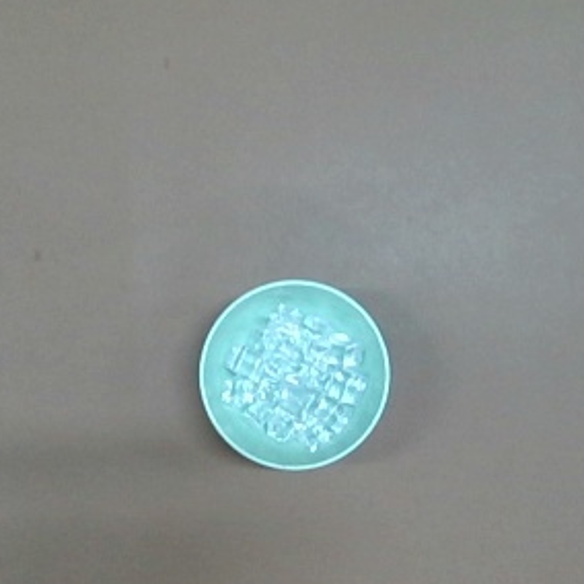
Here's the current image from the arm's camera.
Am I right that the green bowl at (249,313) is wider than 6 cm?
Yep
